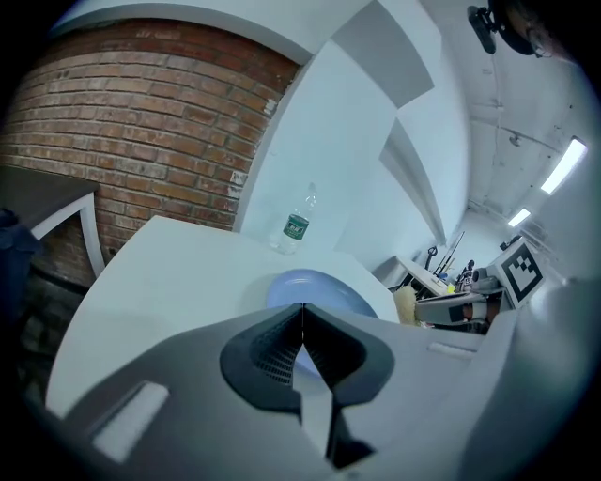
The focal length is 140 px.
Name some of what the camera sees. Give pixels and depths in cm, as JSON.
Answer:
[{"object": "plate", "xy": [315, 288], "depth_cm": 31.6}]

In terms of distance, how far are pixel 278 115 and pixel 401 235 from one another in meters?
1.578

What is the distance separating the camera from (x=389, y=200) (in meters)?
0.982

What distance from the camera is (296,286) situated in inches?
11.50

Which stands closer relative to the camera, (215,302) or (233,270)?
(215,302)

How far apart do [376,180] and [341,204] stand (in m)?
0.493

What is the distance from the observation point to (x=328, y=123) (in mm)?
366

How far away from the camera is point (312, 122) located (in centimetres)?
34.9

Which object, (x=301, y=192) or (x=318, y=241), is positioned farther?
(x=318, y=241)

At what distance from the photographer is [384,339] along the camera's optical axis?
0.167ft

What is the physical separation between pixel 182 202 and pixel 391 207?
1.328 meters

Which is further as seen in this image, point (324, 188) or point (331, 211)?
point (331, 211)

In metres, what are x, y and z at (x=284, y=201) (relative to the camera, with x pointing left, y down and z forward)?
(0.056, -0.107, 0.437)

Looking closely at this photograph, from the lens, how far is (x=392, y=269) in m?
1.727

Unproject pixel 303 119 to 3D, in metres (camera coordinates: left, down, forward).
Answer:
(-0.006, -0.330, 0.337)

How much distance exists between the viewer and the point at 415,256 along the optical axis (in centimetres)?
206.5

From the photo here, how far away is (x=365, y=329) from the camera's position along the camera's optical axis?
63mm

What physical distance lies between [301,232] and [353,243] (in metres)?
0.751
